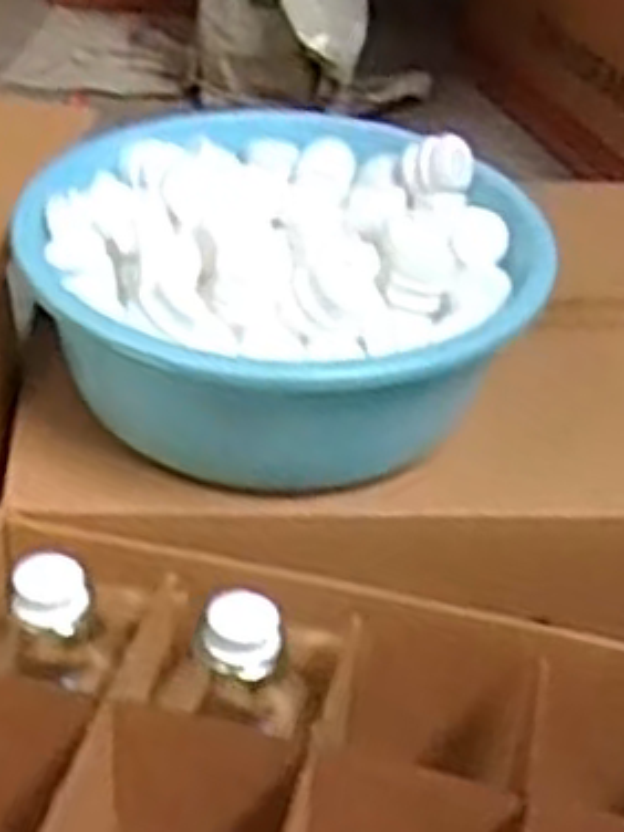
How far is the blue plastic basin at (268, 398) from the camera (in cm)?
104.1
